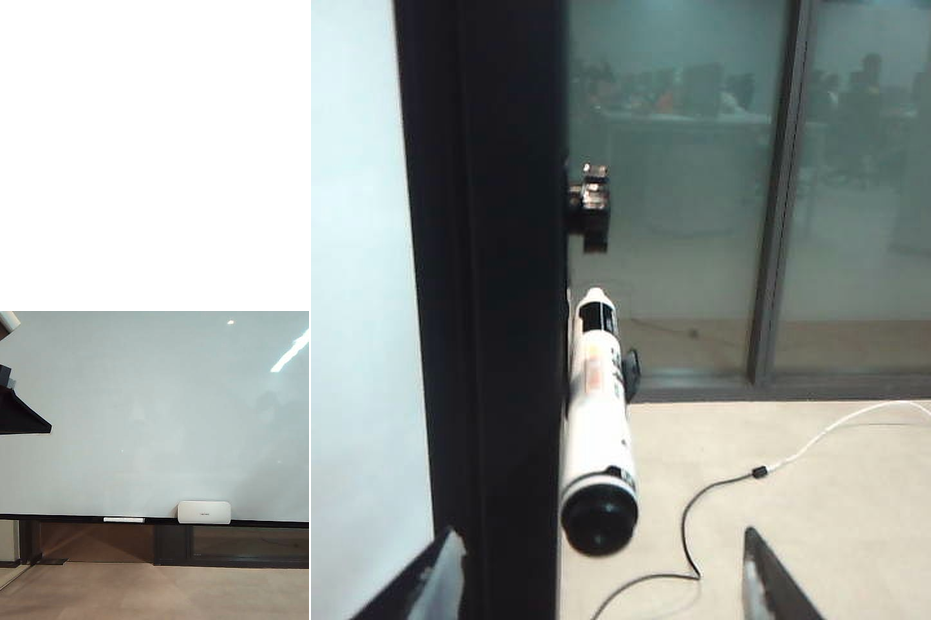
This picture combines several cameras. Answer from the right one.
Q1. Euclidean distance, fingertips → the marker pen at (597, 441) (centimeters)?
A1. approximately 3.3 cm

